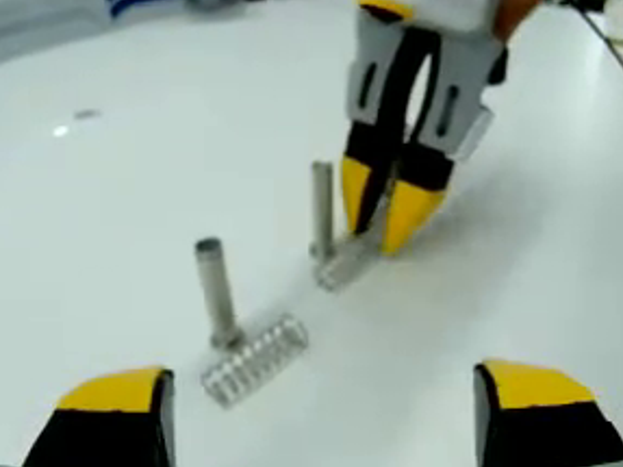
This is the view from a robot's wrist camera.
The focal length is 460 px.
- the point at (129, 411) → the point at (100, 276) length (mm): 185
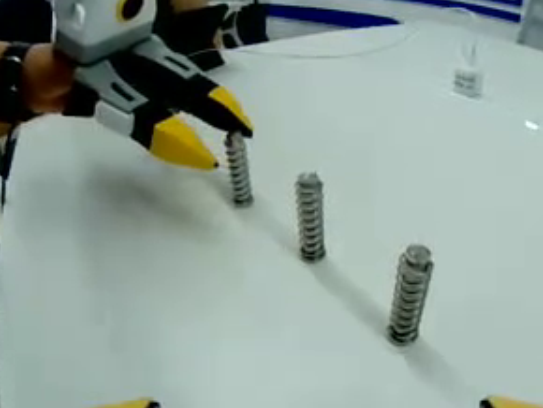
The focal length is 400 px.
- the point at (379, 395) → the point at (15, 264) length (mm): 287
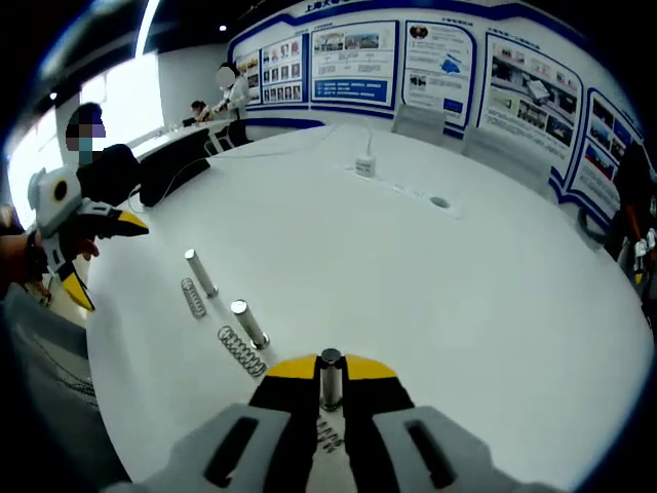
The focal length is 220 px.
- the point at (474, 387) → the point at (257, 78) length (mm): 4171
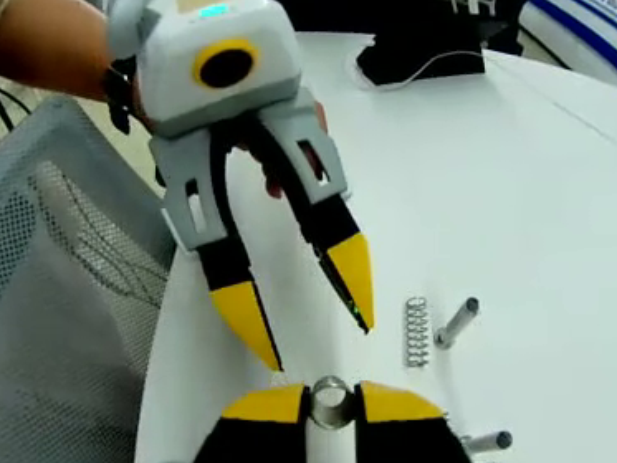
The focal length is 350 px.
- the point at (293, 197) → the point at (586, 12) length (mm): 3374
